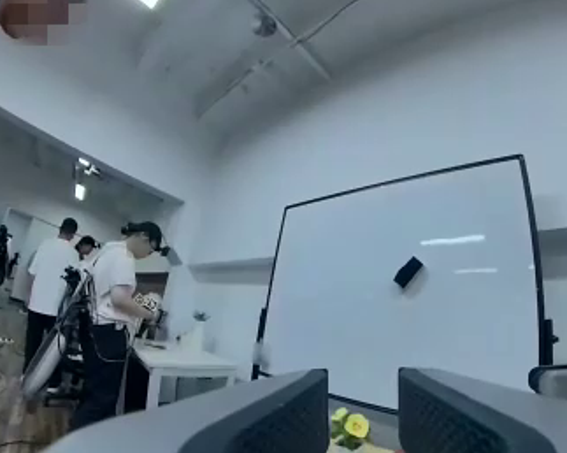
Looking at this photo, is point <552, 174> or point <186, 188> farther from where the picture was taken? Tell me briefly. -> Point <186, 188>, it's more distant.
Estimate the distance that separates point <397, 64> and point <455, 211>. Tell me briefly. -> Roughly 140 centimeters in a straight line.
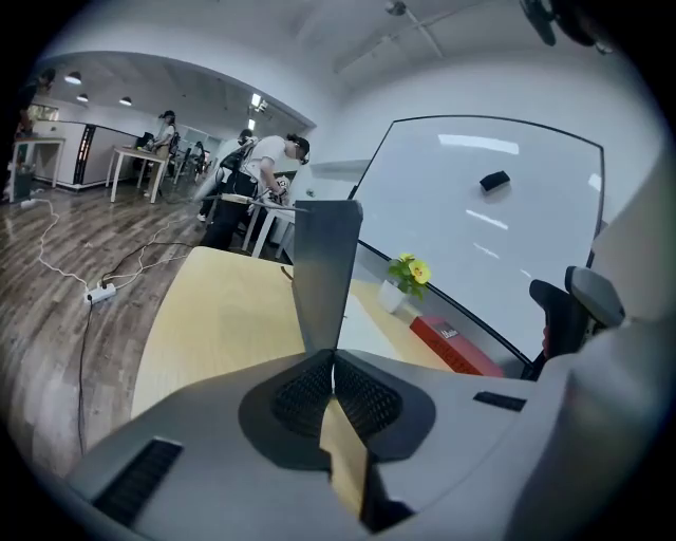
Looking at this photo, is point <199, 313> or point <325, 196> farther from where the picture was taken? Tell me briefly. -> Point <325, 196>, it's more distant.
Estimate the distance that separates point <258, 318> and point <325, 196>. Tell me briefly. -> Roughly 204 centimeters in a straight line.
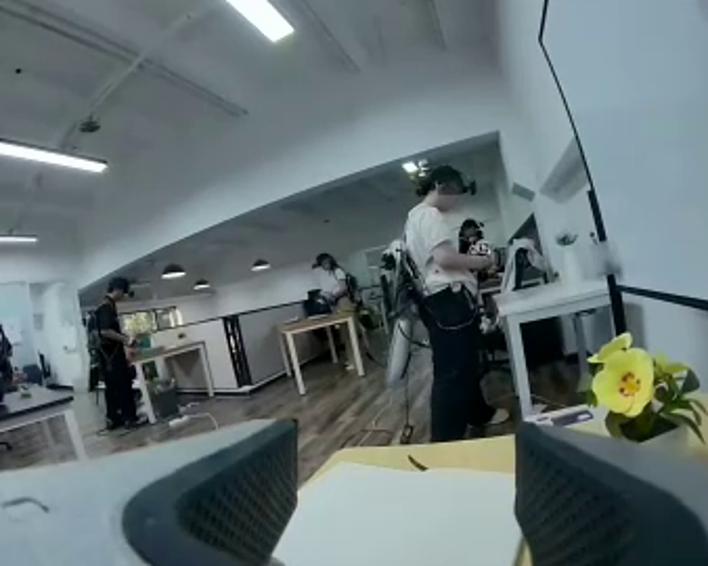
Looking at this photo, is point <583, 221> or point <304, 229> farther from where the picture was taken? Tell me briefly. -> Point <304, 229>, it's more distant.
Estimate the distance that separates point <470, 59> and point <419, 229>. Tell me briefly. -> Roughly 223 centimeters in a straight line.
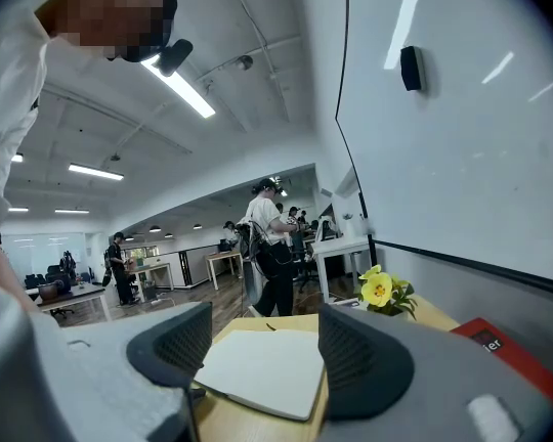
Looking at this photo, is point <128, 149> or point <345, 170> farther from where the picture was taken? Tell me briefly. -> Point <128, 149>, it's more distant.
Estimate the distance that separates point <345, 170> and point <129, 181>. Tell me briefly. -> Roughly 625 centimeters in a straight line.
